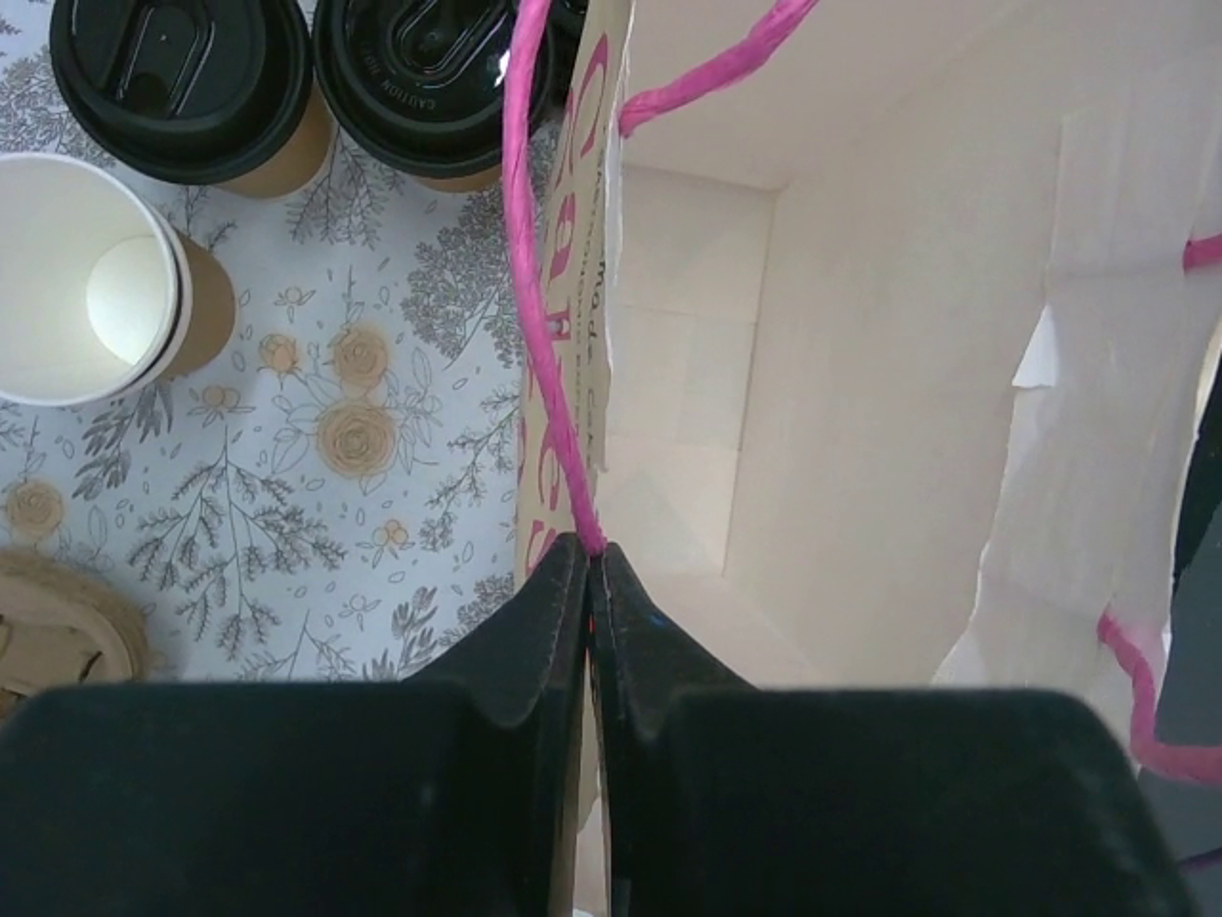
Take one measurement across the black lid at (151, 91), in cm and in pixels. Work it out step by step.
Real span ≈ 8.3 cm
Endpoints: (62, 91), (308, 91)
Apparent span = 308 − 62 = 246 px
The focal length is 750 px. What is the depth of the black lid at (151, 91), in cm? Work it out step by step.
Depth = focal length × real span ÷ apparent span = 750 × 8.3 ÷ 246 = 25.3 cm
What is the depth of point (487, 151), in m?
0.28
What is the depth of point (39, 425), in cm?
36.2
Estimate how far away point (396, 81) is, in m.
0.26
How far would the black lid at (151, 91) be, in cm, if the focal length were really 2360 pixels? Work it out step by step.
Depth = focal length × real span ÷ apparent span = 2360 × 8.3 ÷ 246 = 79.6 cm
